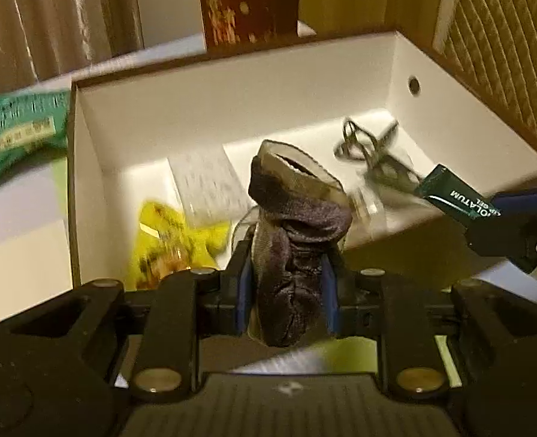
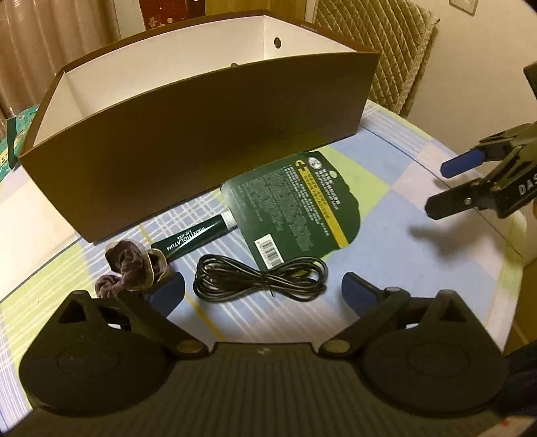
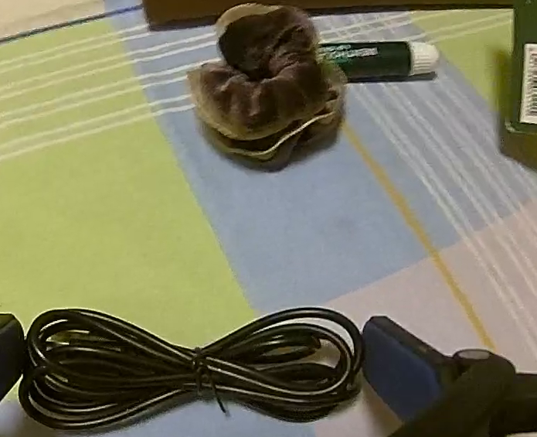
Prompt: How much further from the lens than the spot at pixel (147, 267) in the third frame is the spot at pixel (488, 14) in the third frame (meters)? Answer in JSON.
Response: {"estimate_m": 0.101}

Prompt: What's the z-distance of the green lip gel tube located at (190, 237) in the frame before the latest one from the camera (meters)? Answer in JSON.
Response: {"estimate_m": 0.196}

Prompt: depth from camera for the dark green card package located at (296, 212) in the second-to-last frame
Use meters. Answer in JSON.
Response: {"estimate_m": 0.199}

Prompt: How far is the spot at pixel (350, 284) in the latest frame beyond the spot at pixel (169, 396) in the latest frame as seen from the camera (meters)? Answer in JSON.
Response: {"estimate_m": 0.042}

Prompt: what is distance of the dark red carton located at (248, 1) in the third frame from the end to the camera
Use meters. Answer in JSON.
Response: {"estimate_m": 0.466}

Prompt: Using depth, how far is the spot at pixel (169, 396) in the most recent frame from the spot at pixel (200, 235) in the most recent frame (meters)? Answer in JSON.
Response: {"estimate_m": 0.063}

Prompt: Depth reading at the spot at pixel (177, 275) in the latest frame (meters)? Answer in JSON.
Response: {"estimate_m": 0.188}

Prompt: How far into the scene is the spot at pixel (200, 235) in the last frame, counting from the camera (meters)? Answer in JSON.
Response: {"estimate_m": 0.198}

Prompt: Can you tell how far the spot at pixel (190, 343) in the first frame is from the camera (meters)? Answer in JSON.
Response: {"estimate_m": 0.077}

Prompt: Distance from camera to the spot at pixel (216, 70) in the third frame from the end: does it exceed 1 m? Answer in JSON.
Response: {"estimate": false}

